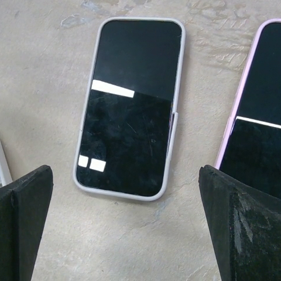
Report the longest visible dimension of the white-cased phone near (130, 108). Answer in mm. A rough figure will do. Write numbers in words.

one hundred fifty-one millimetres

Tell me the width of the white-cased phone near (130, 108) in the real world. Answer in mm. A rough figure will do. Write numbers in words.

seventy-six millimetres

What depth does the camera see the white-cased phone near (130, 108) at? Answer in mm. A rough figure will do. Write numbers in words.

two hundred four millimetres

